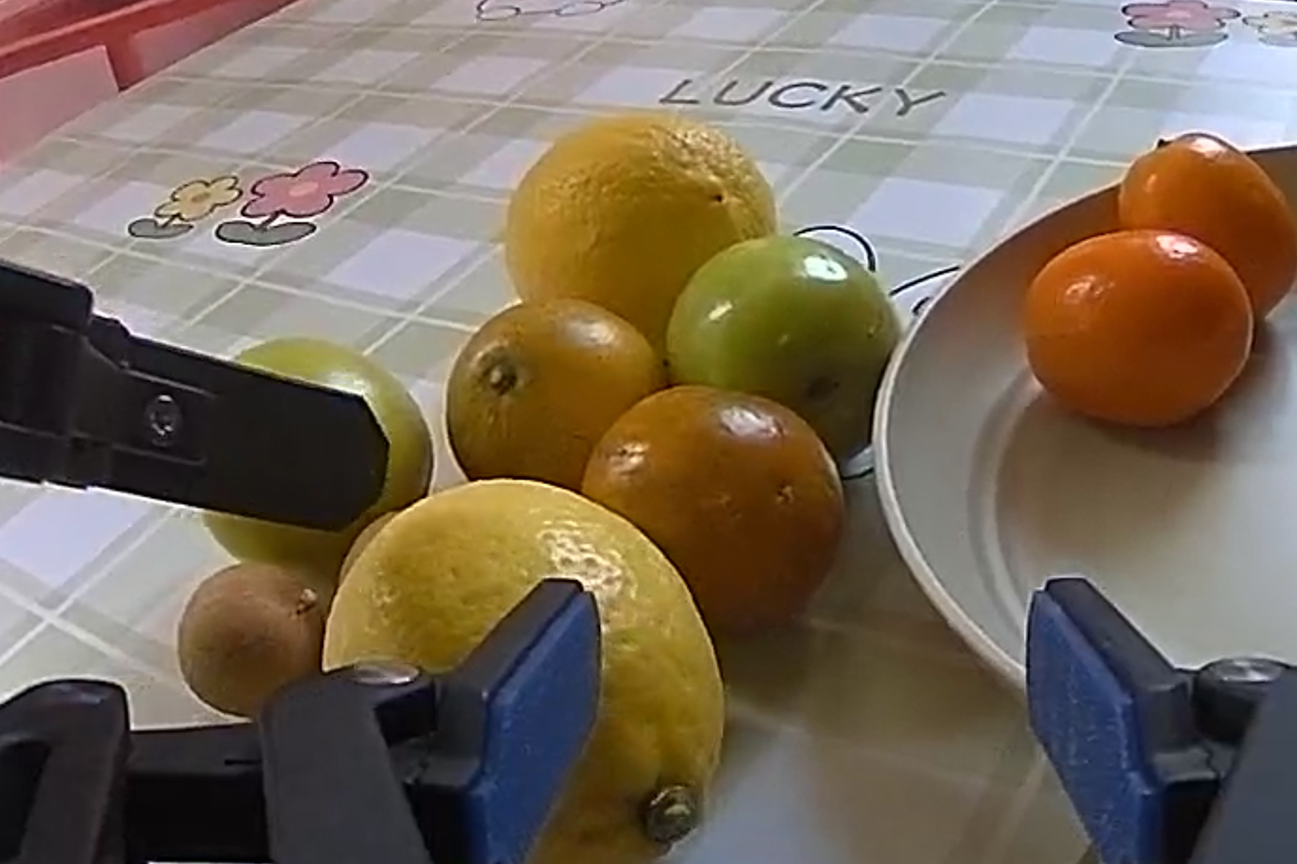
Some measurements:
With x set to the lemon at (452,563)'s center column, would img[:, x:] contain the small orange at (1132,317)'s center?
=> yes
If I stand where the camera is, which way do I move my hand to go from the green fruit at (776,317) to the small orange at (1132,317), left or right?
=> right
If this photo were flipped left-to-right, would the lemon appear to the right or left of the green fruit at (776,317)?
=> right
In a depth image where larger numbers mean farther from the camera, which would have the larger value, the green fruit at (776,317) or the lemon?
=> the green fruit
